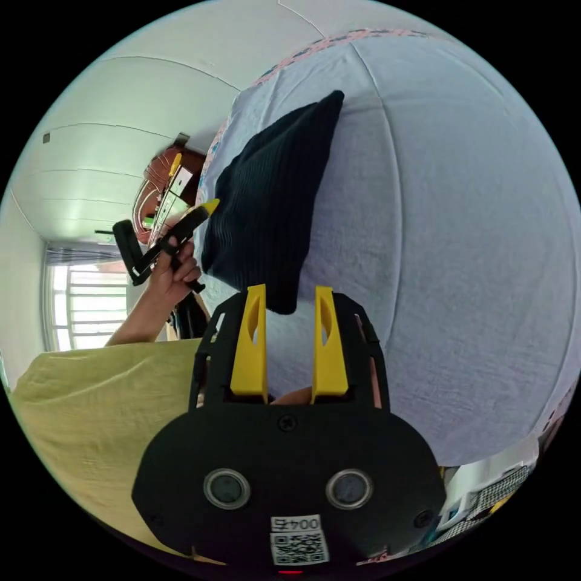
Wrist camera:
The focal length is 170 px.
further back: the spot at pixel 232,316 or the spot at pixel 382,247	The spot at pixel 382,247.
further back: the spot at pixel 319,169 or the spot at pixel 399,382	The spot at pixel 319,169.
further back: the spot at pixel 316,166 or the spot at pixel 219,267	The spot at pixel 219,267.
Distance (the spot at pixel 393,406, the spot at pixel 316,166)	12.5 inches.
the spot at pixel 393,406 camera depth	5.9 inches.
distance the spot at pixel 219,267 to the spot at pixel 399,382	15.1 inches.
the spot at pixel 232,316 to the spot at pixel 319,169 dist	8.5 inches.
